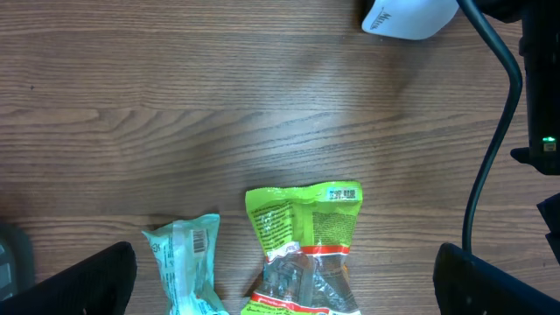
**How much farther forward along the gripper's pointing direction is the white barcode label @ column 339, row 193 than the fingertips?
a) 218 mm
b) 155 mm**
a)

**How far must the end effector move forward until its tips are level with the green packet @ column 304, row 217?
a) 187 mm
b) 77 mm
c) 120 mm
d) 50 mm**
a)

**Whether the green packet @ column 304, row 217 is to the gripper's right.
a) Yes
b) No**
a)

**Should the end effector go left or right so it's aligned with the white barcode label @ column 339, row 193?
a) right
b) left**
a)

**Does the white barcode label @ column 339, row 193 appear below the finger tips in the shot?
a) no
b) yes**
a)

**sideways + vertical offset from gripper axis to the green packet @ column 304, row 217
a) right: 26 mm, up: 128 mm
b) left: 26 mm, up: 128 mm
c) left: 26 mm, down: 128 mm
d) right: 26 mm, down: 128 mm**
d)

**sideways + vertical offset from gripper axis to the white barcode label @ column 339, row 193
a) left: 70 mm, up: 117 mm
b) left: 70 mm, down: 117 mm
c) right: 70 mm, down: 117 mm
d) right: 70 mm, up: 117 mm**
c)

